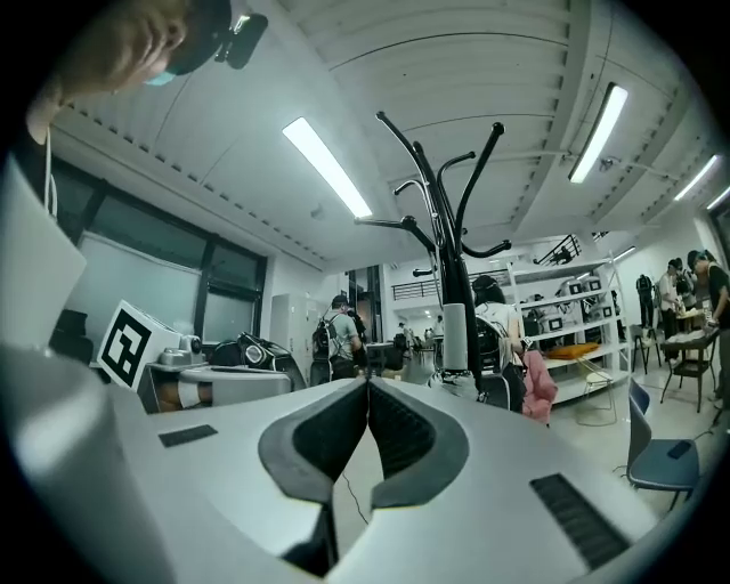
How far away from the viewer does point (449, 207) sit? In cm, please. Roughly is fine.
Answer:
32
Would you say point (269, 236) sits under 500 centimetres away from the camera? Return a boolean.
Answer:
True
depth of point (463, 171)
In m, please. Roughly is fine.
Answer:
1.53
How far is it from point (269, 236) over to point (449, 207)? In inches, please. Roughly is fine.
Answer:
110
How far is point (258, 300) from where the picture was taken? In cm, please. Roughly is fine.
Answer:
248
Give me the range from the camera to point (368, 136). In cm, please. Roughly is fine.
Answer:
122
